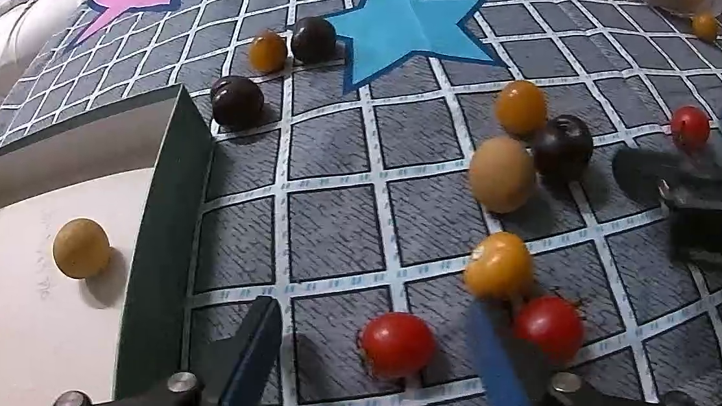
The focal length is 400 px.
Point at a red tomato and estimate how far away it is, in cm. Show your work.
Location: (398, 344)
Opposite edges: (362, 358), (431, 332)
Apparent size = √((431 − 362)² + (358 − 332)²) = 74 px
True size ≈ 2.1 cm
Distance = focal length × true size / apparent size = 400 × 2.1 / 74 = 11.4 cm
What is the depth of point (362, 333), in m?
0.112
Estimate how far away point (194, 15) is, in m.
0.276
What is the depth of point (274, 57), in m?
0.204
